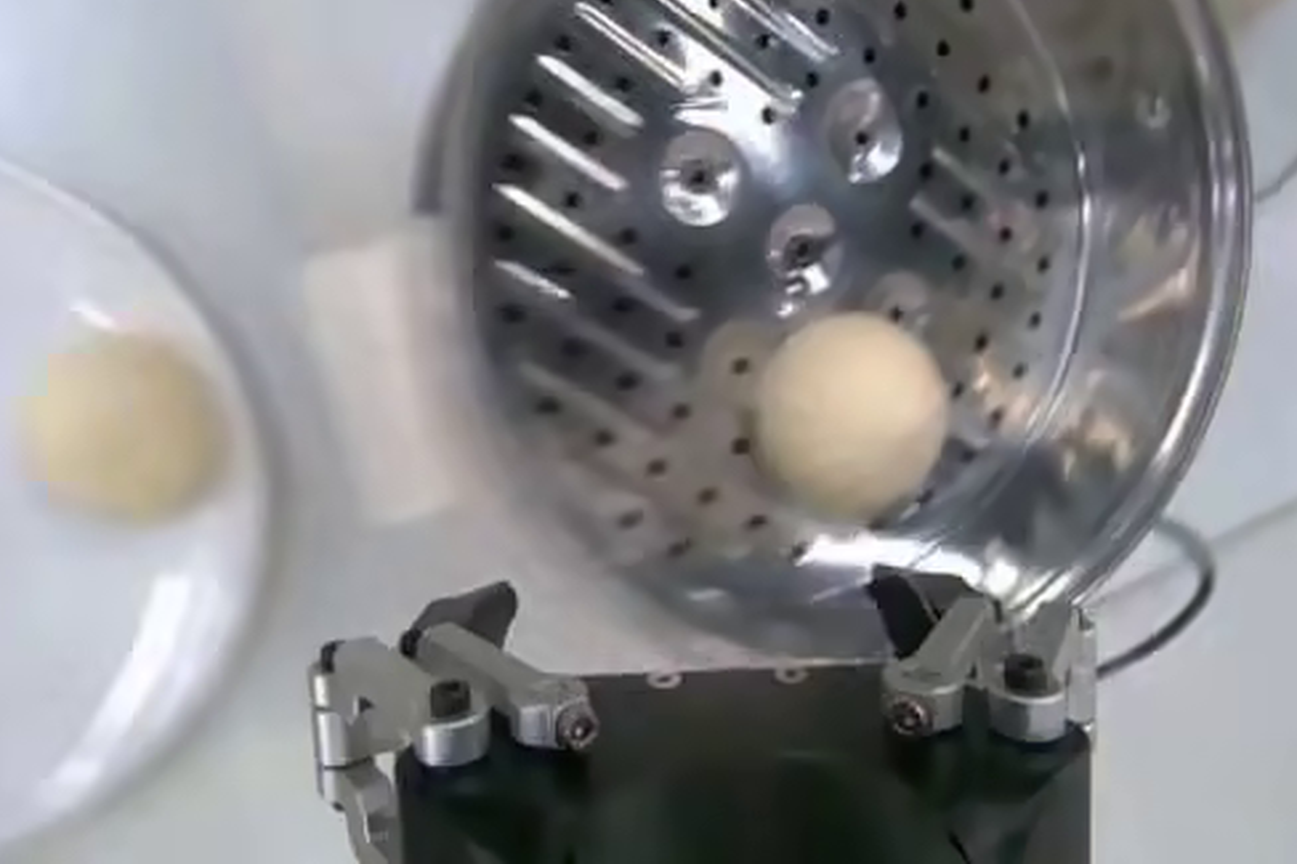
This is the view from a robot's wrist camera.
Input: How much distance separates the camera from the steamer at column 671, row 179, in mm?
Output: It's about 329 mm away.
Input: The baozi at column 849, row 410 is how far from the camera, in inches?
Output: 12.5 in or so.
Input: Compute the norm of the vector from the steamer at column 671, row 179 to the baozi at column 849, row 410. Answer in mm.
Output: It comes to 108 mm.
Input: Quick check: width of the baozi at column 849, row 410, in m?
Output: It measures about 0.074 m.
